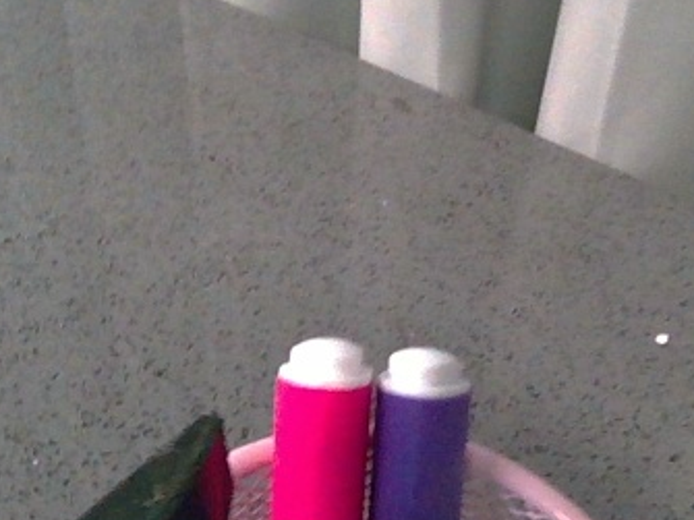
Could you tell me how far to the left or right the pink pen at (322, 400) is from the fingers?
(A) 2 centimetres left
(B) 2 centimetres right
=> (A) 2 centimetres left
Along the approach direction, how far is the purple pen at (421, 417) past the fingertips?
=> 2 centimetres.
The pink pen at (322, 400) is how far from the camera?
(A) 12 centimetres
(B) 8 centimetres
=> (A) 12 centimetres
